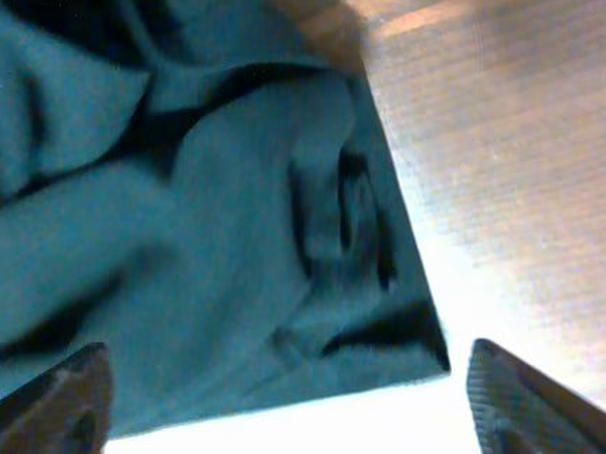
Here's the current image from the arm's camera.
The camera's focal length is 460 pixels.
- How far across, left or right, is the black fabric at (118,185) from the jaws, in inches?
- 2.6 in left
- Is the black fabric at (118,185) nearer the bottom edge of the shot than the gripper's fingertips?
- no
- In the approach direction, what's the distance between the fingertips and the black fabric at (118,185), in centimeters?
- 9.5 cm
